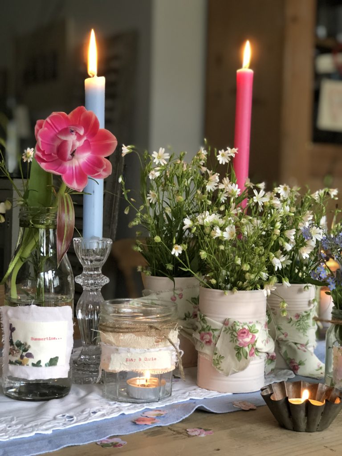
* **depth diff the pink taper candle seen at [243, 119] - the burlap ribbon on jar seen at [140, 347]:** 6.4 inches
* **the floral fabric wrap seen at [231, 342] depth (from camera):** 37.4 inches
* **extra depth of the point at [280, 322] over the glass jar with tea light seen at [138, 348]:** 5.6 inches
* **the floral fabric wrap seen at [231, 342]–the glass jar with tea light seen at [138, 348] distance:** 4.3 inches
* **the pink taper candle seen at [243, 119]–the glass candlestick holder seen at [90, 306] distance:** 11.7 inches
